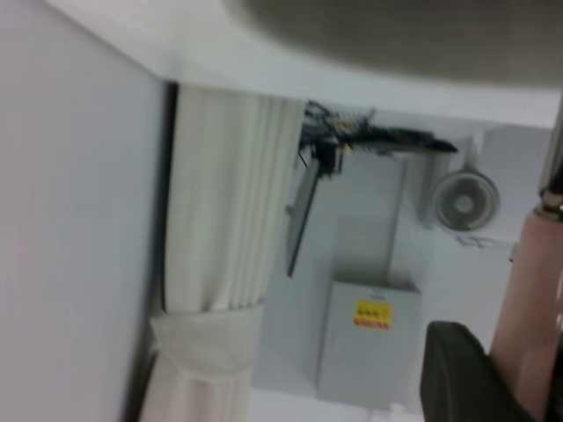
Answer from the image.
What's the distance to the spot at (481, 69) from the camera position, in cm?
42.2 centimetres.
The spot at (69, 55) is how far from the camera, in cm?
46.2 centimetres.
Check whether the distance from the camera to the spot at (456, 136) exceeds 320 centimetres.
Nope.
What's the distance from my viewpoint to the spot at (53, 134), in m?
0.455 metres.
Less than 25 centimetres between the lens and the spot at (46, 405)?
Nope.
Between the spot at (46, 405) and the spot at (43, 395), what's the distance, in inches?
0.7 inches.
